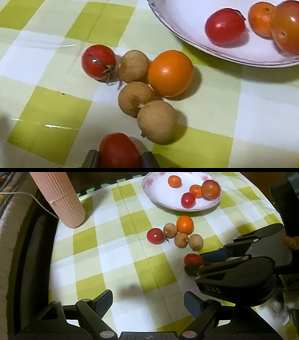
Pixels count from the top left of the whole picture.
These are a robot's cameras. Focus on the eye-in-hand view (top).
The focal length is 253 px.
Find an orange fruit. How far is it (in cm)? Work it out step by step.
Location: (170, 73)
Opposite edges: (154, 90), (188, 57)
Span in pixels = √((188 − 154)² + (90 − 57)²) = 47 px
Physical span ≈ 3.4 cm
Distance from the camera = focal length × physical span ÷ span in pixels = 253 × 3.4 ÷ 47 = 18.3 cm
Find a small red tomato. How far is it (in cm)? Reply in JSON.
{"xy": [119, 156], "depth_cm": 13.5}
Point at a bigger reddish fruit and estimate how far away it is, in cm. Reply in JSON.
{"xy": [293, 25], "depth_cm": 14.5}
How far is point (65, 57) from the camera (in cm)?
22.2
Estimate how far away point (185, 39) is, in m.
0.17
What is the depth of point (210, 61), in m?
0.20
